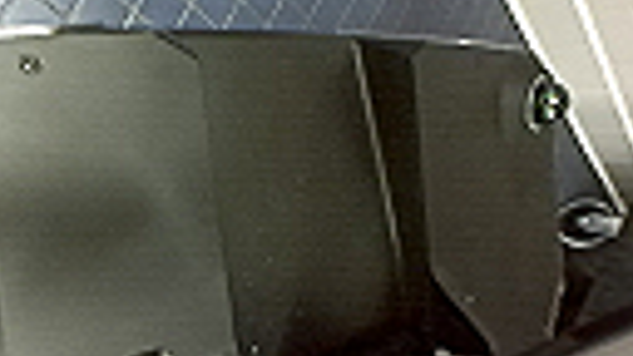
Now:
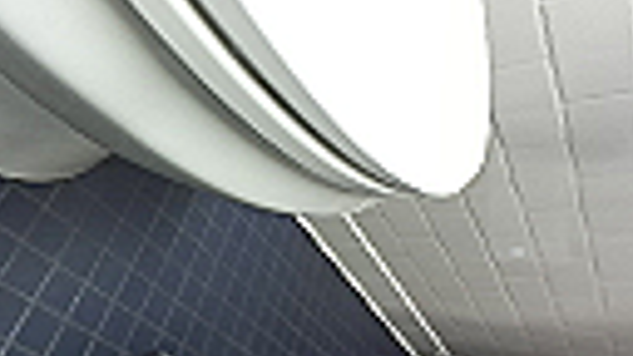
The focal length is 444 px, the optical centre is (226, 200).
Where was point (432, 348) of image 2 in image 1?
[628, 156]
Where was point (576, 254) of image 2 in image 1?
out of view
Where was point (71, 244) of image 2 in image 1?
out of view
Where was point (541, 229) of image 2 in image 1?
out of view
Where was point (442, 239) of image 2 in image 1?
out of view
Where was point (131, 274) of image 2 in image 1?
out of view
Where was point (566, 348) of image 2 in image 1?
out of view
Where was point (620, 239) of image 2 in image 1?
out of view
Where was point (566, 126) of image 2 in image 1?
out of view
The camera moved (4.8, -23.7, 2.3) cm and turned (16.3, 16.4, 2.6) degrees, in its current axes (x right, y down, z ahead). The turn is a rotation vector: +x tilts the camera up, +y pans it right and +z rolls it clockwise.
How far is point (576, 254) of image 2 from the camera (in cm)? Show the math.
In image 1: out of view, so can't triangulate
Depth ≈ 73.7 cm
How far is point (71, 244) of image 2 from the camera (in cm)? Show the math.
In image 1: out of view, so can't triangulate
Depth ≈ 60.4 cm
